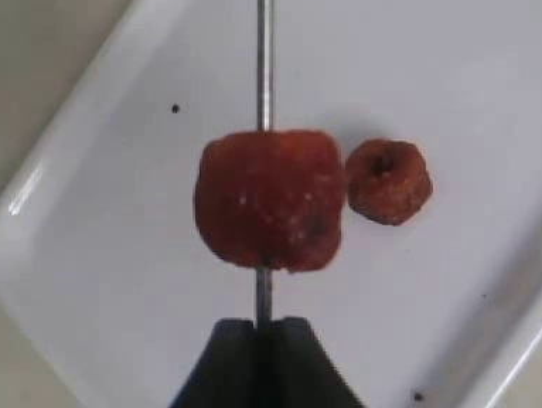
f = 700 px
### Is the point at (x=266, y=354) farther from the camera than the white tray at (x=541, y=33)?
No

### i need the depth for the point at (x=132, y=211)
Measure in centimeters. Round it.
Around 26cm

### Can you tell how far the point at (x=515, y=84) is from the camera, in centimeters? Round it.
Around 21cm

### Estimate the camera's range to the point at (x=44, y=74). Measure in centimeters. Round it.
Around 30cm

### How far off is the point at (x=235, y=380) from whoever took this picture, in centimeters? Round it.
Around 9cm

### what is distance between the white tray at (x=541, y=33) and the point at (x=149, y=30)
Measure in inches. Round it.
Around 6in

